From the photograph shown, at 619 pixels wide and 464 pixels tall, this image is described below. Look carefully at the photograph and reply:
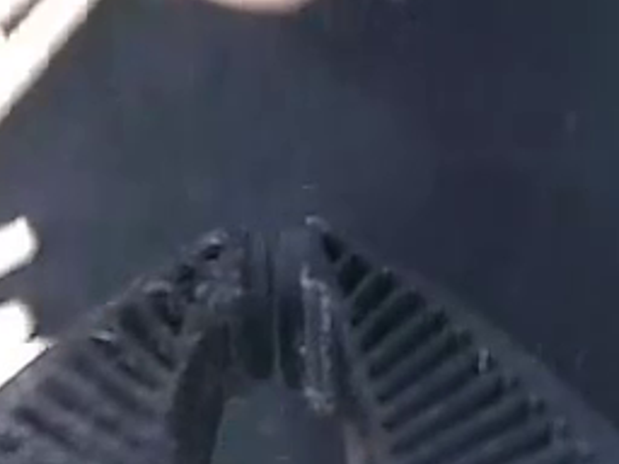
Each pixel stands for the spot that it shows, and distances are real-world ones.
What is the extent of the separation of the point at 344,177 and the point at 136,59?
3.1 cm

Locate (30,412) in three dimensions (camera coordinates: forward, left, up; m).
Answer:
(0.100, 0.024, -0.016)

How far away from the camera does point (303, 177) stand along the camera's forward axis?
0.143 m

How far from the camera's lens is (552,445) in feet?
0.313

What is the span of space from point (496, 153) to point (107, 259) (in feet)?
0.172

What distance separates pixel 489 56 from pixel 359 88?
18 millimetres

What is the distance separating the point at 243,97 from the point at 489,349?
5.3cm

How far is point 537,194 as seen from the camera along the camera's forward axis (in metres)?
0.144

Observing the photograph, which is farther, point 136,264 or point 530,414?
point 136,264

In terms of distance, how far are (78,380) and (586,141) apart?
7.5 centimetres

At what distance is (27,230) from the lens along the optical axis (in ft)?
0.464

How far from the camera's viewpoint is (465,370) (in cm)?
10.5

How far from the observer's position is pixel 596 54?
144 millimetres

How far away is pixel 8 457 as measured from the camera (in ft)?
0.314

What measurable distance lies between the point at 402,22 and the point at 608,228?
3.8cm

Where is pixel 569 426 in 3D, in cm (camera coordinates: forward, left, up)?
(9.7, -2.3, -1.7)

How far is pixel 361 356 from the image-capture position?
0.109 m

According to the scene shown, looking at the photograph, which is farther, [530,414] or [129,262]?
[129,262]

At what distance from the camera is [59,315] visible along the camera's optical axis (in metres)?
0.143

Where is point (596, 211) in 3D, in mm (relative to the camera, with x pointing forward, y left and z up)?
(144, -38, 3)
